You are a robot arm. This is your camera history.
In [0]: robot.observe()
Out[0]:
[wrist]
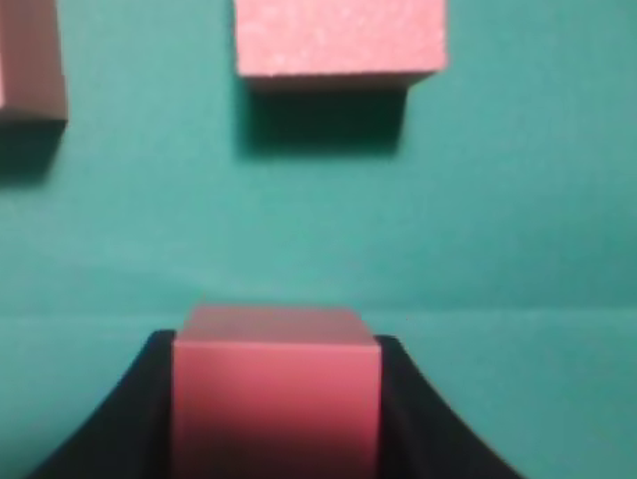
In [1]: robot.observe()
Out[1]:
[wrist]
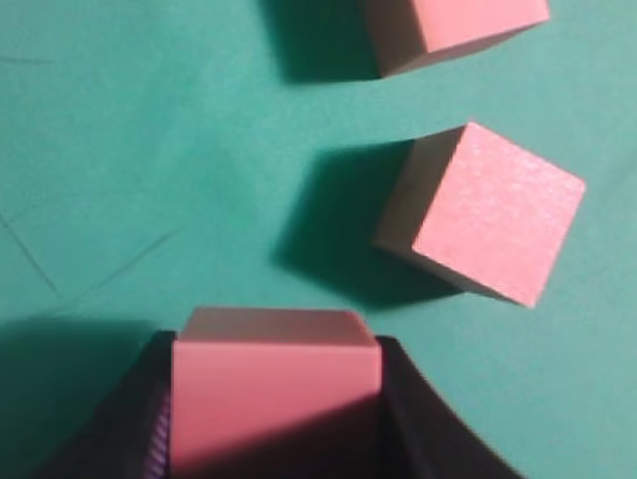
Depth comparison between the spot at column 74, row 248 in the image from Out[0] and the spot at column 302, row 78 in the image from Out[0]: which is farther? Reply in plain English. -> It would be the spot at column 74, row 248 in the image from Out[0].
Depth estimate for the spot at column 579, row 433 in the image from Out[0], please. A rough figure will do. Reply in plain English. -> It's roughly 143 mm from the lens.
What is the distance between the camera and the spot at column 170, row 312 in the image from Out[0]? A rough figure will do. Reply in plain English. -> Around 137 mm.
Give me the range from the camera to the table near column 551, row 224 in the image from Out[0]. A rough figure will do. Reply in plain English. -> It's about 137 mm away.
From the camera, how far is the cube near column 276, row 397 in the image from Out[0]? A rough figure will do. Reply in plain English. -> 100 mm or so.
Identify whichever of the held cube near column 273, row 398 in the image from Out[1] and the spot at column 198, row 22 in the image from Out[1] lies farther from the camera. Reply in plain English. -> Farther: the spot at column 198, row 22 in the image from Out[1]
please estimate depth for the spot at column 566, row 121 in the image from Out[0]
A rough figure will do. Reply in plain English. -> 134 mm or so.
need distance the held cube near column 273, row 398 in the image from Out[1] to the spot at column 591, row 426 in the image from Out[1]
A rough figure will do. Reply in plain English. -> Just about 117 mm.
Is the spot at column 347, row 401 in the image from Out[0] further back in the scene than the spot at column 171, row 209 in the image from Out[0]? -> No.
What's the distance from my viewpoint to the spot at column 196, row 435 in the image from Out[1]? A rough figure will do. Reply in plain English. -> Looks like 102 mm.
